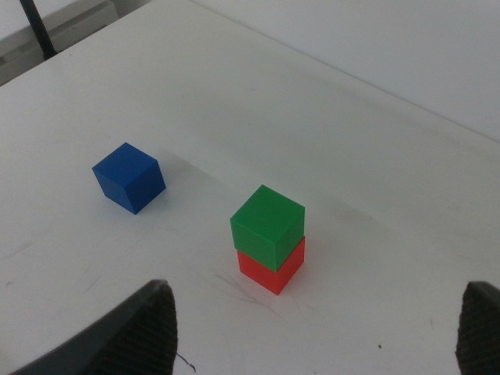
Were the wrist camera rolled upside down about its lens axis, would the blue cube at (x=128, y=177) show up to the left or right of the green cube at (x=268, y=221)? Right.
If you edit the photo so the red cube at (x=275, y=279) and the blue cube at (x=128, y=177) trade places, would the red cube at (x=275, y=279) then be on the right or left of the blue cube at (x=128, y=177)? Left.
